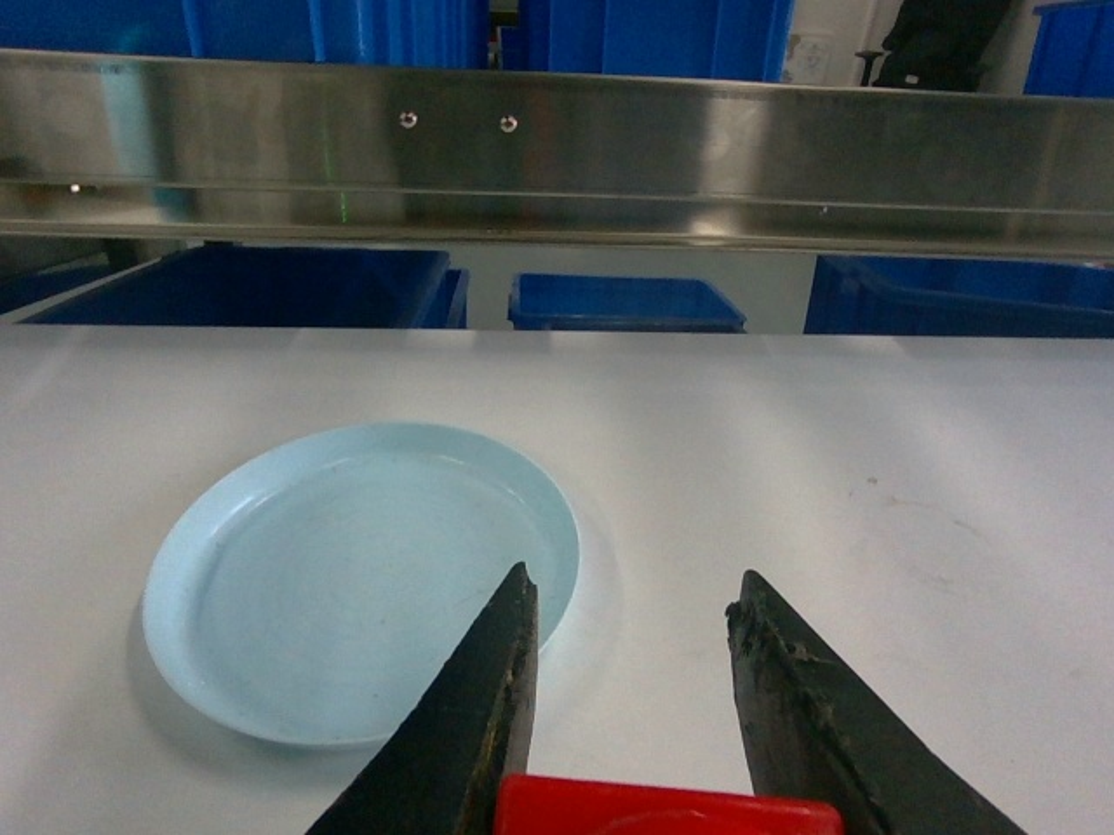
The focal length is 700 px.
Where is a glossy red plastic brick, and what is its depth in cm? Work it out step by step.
Pixel: (660, 806)
Edges: (498, 804), (827, 804)
Size in pixels = 827 - 498 = 329 px
Physical size ≈ 3.2 cm
Depth = focal length · physical size / size in pixels = 700 · 3.2 / 329 = 6.8 cm
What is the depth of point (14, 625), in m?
0.292
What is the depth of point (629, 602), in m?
0.317
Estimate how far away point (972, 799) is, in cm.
6.2
